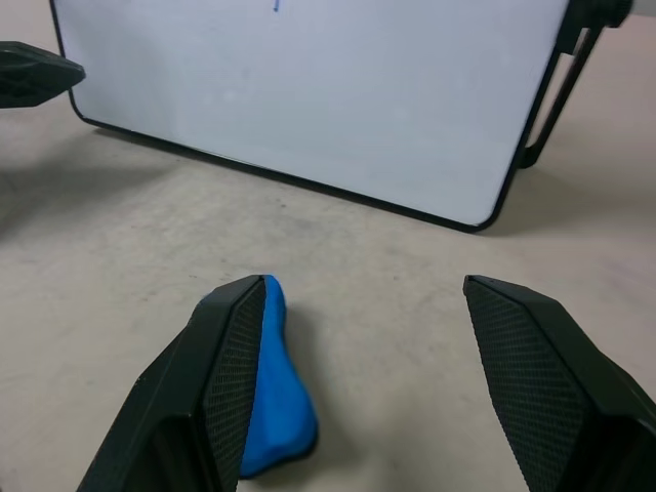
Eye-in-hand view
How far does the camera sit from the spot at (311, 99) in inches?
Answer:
Depth: 8.7 in.
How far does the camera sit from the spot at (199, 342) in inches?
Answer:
Depth: 2.6 in.
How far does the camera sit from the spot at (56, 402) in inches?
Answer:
Depth: 5.8 in.
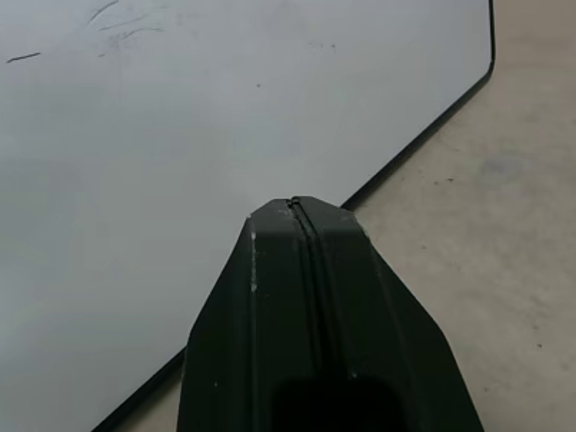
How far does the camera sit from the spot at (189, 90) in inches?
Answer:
Depth: 5.4 in.
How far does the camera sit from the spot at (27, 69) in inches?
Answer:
Depth: 4.1 in.
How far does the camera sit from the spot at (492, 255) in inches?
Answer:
Depth: 7.7 in.
